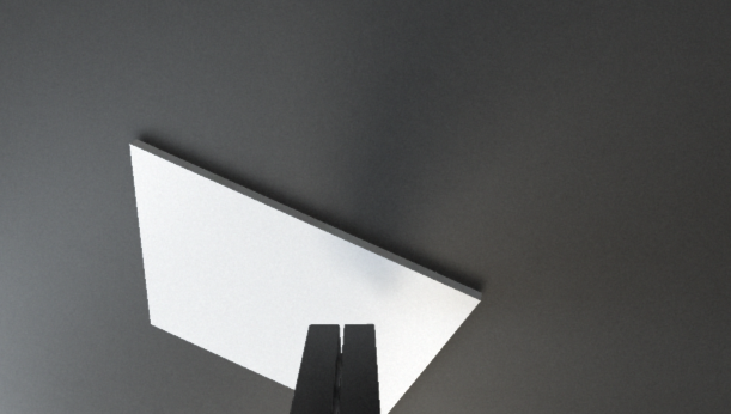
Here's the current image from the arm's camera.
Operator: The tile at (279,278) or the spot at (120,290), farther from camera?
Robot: The spot at (120,290).
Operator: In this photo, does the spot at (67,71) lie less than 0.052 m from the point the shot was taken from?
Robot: No.
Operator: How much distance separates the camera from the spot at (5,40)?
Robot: 0.125 m.
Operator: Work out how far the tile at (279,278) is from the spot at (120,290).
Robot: 0.087 m.
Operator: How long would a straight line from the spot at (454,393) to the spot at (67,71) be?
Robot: 0.151 m.
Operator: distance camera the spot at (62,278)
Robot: 0.211 m.
